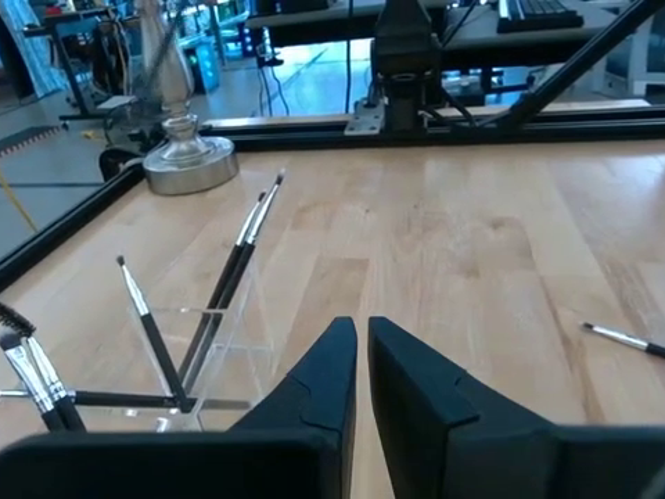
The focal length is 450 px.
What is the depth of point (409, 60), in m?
0.586
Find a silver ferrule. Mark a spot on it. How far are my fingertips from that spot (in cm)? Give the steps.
Where the fingertips would meet: pixel (353, 334), depth ≈ 11.0 cm
Silver ferrule: pixel (18, 359), depth ≈ 18.8 cm
Forward = object depth - fingertip depth = 18.8 - 11.0 = 7.8 cm
Right of the fingertips ≈ -13.4 cm
Down from the fingertips ≈ 2.5 cm
Total distance = √(forward² + right² + down²) = √(7.8² + (-13.4)² + 2.5²) = 15.7 cm
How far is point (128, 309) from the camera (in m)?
0.409
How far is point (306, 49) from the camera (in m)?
1.123
